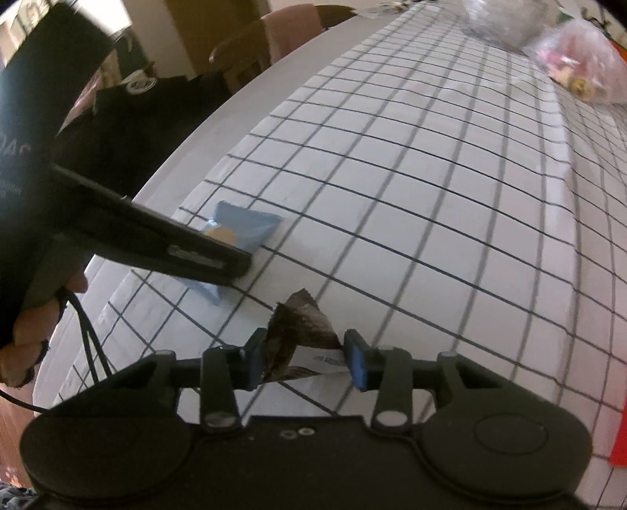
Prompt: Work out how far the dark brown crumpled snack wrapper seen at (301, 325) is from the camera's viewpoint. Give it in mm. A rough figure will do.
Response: Approx. 134 millimetres

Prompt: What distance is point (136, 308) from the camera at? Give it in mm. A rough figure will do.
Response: Approx. 215 millimetres

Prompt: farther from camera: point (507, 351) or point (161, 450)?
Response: Point (507, 351)

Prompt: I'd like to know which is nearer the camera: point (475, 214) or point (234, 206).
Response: Point (475, 214)

